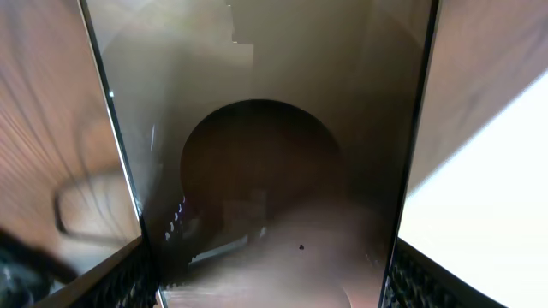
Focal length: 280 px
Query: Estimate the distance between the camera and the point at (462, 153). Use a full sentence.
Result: Looking through the camera, the point at (462, 153) is about 21 in away.
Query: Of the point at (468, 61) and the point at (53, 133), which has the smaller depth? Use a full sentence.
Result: Depth-wise, of the point at (468, 61) and the point at (53, 133), the nearer is the point at (53, 133).
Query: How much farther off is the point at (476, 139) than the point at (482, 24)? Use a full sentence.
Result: The distance from the camera to the point at (476, 139) minus the distance to the point at (482, 24) comes out to 9 in.
